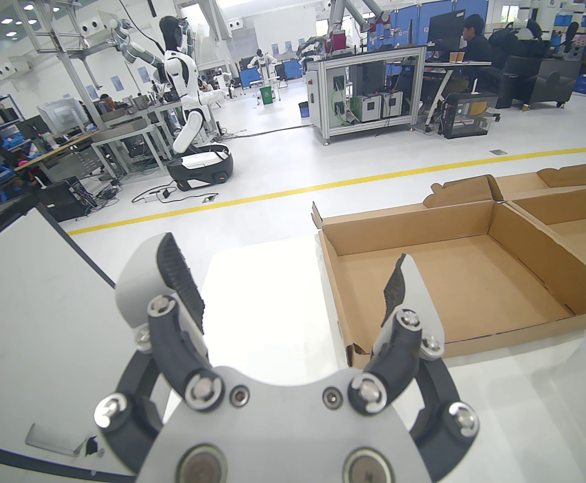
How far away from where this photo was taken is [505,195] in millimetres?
378

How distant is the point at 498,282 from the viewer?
0.311m

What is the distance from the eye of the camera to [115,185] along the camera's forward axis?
3.093 meters

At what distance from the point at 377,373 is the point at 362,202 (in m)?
1.833

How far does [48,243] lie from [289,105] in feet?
18.695

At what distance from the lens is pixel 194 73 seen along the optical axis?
2.054 meters

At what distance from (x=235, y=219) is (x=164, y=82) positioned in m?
1.531

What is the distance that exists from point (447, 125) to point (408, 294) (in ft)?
10.406

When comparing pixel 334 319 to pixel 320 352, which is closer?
pixel 320 352

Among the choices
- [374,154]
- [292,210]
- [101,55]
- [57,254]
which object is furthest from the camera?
[101,55]

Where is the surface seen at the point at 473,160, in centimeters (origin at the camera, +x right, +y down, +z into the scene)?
(175.8, -79.5, 195.8)

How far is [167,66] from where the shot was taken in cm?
183.6

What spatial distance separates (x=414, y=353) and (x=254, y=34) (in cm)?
777.5

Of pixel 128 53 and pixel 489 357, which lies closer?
pixel 489 357

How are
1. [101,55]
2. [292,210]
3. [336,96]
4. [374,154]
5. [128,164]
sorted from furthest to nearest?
[101,55], [128,164], [336,96], [374,154], [292,210]

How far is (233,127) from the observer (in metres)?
4.413

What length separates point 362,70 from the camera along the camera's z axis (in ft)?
8.666

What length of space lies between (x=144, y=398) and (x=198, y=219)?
6.887ft

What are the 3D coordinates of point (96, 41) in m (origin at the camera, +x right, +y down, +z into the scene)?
(-2.824, -3.029, 2.887)

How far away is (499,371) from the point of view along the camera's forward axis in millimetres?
233

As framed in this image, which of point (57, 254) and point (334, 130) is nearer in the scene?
point (57, 254)

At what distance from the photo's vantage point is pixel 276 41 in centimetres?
545.4

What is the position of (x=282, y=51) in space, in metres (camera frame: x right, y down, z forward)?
(-0.090, -5.135, 5.577)
